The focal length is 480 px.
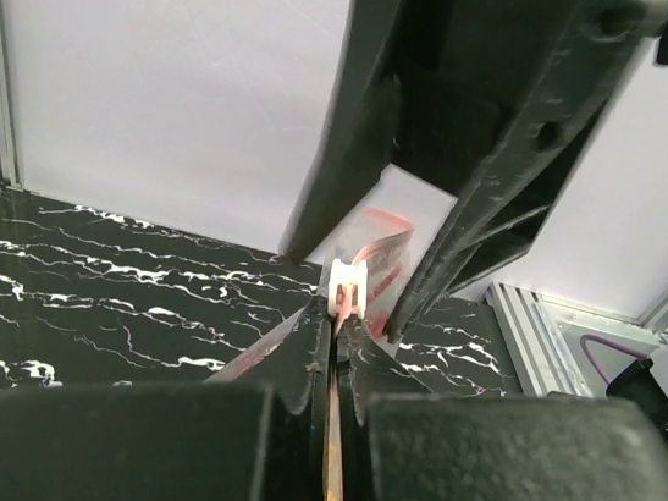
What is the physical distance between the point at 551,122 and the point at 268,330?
451 mm

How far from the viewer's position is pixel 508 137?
0.465 ft

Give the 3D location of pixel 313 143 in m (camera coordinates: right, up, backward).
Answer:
(-0.027, 0.141, -0.630)

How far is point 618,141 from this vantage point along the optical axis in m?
0.63

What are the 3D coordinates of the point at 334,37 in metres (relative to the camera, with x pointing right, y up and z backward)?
(0.000, 0.248, -0.553)

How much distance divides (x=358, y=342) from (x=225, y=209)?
60.8 cm

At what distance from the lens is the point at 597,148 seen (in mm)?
633

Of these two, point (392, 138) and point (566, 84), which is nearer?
point (566, 84)

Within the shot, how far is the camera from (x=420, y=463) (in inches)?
1.23

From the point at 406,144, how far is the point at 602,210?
24.29 inches

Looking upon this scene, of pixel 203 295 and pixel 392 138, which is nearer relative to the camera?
pixel 392 138

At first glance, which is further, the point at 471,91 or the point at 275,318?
the point at 275,318

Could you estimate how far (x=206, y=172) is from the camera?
65.3cm

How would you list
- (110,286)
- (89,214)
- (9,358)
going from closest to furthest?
(9,358)
(110,286)
(89,214)

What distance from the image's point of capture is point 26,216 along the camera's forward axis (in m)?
0.57

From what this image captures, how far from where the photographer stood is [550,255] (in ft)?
2.43

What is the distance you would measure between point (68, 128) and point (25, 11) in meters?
0.14

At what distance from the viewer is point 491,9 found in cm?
14.2

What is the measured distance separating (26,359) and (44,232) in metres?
0.19

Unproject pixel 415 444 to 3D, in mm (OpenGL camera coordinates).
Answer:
(6, -13, -32)

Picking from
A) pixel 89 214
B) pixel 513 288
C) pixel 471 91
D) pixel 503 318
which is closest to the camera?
pixel 471 91

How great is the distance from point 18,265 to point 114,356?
16.1 centimetres

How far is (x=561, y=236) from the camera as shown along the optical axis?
2.357 feet
